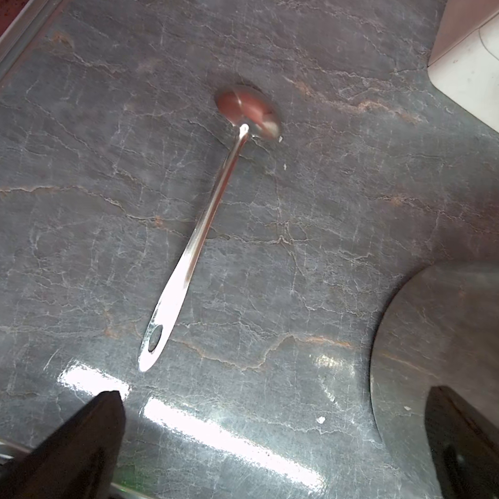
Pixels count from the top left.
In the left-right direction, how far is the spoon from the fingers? Left 3.1 centimetres
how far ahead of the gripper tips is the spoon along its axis ~25.6 centimetres
